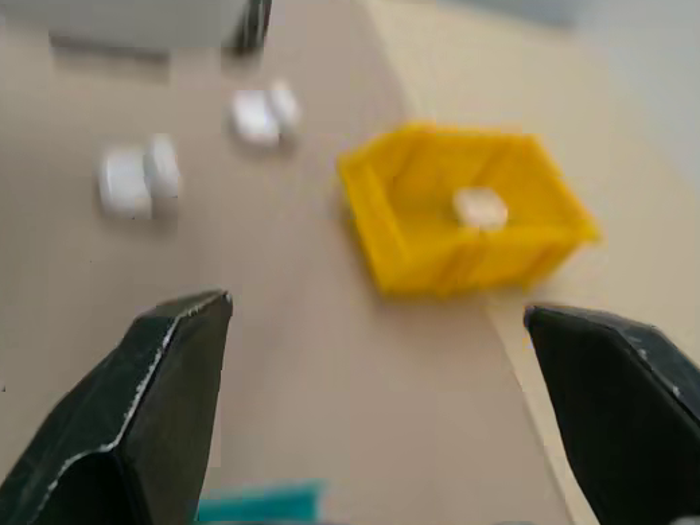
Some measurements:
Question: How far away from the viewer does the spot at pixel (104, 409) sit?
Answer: 0.058 metres

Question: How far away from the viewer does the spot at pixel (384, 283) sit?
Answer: 0.357 metres

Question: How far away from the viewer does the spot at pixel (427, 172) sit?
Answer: 0.410 metres

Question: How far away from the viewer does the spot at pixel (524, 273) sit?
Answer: 0.390 metres

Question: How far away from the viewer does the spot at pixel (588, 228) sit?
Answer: 0.391 metres

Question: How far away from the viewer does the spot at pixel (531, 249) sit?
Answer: 0.363 metres

